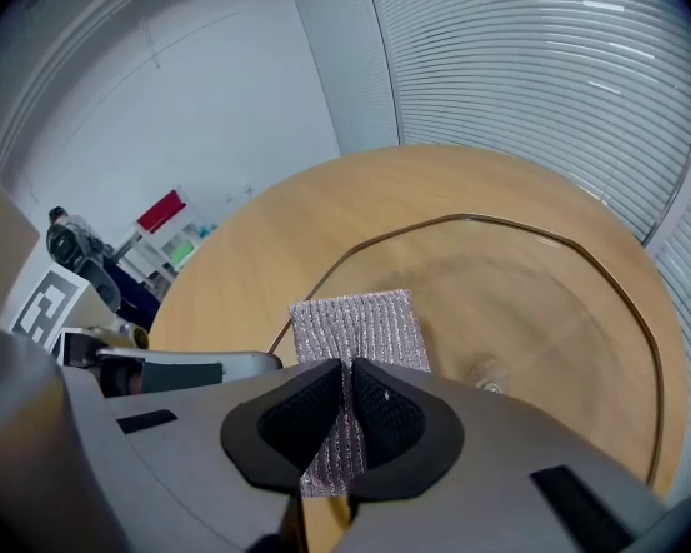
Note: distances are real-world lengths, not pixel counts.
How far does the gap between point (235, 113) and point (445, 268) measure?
2081 mm

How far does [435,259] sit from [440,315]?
76 millimetres

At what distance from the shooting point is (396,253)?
0.240 m

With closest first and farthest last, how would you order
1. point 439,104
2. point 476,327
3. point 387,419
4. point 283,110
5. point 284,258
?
point 387,419, point 476,327, point 284,258, point 439,104, point 283,110

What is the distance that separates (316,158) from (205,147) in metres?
1.119

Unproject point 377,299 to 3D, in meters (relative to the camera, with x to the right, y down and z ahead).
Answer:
(0.023, 0.016, 0.130)

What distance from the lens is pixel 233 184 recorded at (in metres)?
1.693

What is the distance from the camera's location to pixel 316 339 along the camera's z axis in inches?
4.95

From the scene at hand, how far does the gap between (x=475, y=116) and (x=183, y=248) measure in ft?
5.942

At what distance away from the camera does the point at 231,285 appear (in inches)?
10.91

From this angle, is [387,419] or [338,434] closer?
[387,419]

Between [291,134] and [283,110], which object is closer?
[283,110]

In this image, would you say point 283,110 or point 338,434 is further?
point 283,110

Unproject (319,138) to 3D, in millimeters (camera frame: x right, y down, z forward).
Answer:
(-260, -1356, 1592)

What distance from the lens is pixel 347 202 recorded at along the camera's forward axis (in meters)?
0.348

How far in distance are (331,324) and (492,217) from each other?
288 mm

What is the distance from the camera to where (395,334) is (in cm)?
12.0

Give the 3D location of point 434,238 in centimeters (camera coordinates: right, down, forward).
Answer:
(12.1, -5.1, 24.0)

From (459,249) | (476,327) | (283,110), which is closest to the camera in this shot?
(476,327)

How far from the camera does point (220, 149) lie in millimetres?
1404

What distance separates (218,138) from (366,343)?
2167mm

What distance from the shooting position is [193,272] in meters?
0.341

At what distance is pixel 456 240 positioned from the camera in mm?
228
